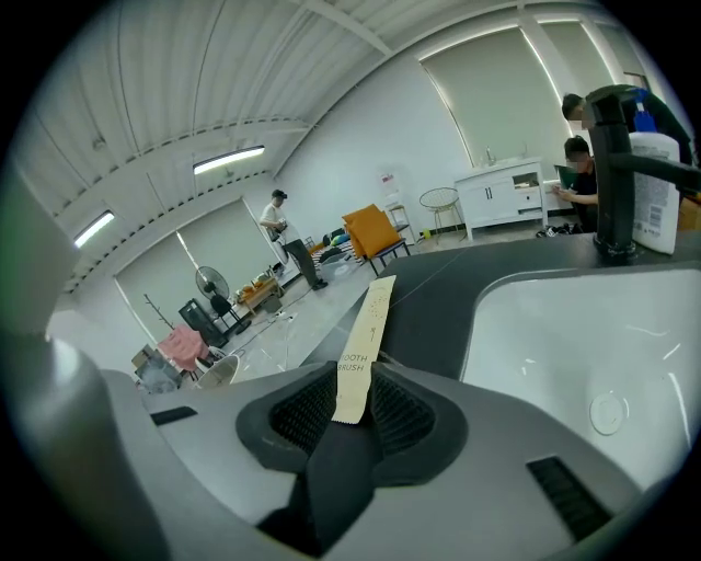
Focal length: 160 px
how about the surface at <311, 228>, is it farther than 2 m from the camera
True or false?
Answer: True
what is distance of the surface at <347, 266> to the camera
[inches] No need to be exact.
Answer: ~117 in
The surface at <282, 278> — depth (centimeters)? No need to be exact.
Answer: ~428 cm
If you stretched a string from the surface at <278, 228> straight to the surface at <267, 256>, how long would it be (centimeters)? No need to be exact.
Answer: ~219 cm
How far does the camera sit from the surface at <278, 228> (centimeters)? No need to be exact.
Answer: ~231 cm
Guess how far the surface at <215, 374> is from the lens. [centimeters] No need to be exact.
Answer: ~110 cm
